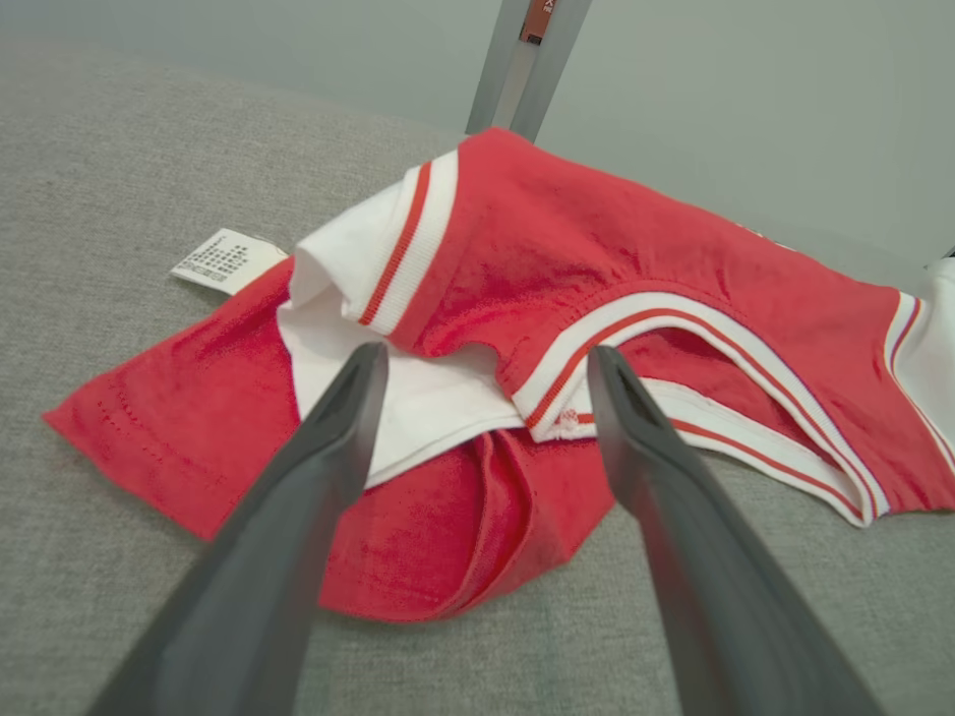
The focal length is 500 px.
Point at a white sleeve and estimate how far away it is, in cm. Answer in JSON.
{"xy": [420, 391], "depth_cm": 15.3}
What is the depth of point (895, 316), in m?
0.265
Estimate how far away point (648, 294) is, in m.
0.192
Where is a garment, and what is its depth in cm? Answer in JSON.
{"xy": [634, 290], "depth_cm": 18.9}
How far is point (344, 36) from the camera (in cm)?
56.2
